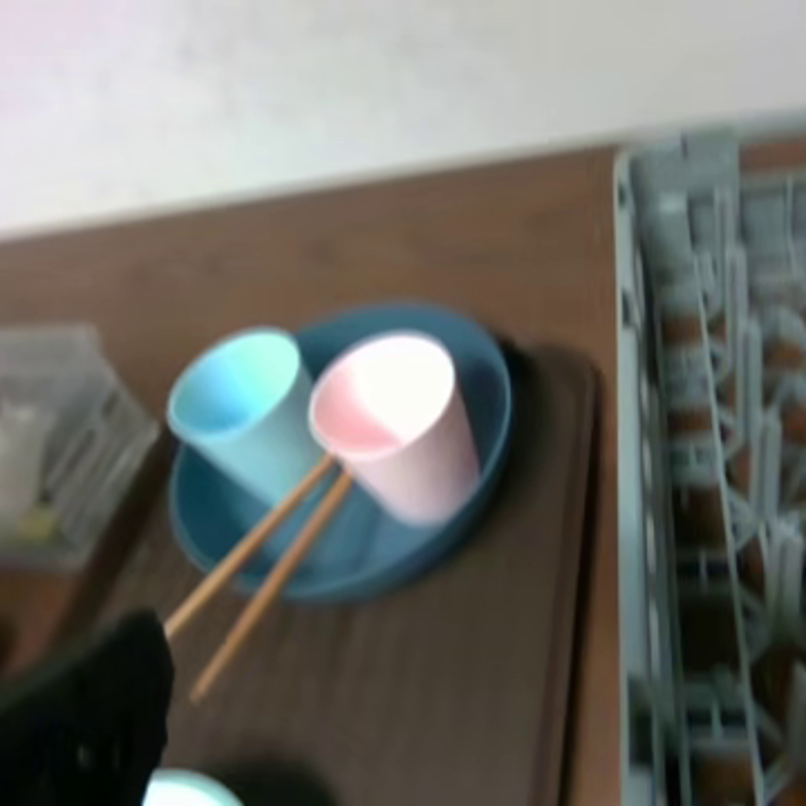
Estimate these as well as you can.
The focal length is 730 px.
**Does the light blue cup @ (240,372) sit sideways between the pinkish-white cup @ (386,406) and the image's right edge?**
no

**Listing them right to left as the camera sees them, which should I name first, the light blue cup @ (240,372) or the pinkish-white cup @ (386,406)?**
the pinkish-white cup

